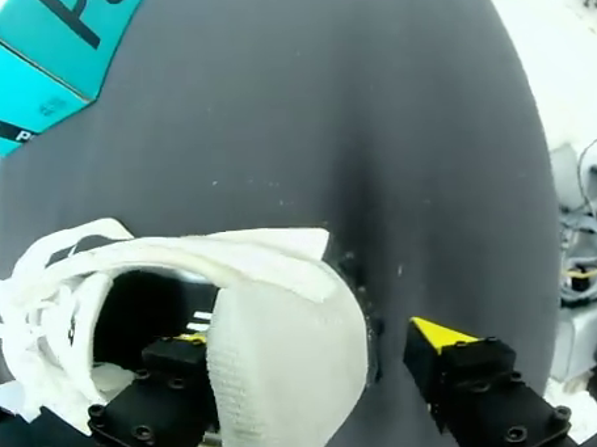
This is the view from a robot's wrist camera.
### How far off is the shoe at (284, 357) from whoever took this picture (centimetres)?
Close to 6.9 centimetres.

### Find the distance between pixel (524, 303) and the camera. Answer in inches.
Looks like 5.1 inches.

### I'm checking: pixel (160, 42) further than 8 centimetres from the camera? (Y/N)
Y

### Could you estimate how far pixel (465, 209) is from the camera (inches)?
5.6 inches from the camera.

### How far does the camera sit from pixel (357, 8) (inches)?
Estimated at 6.6 inches.

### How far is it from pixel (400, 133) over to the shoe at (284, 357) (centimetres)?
Straight line: 13.9 centimetres.

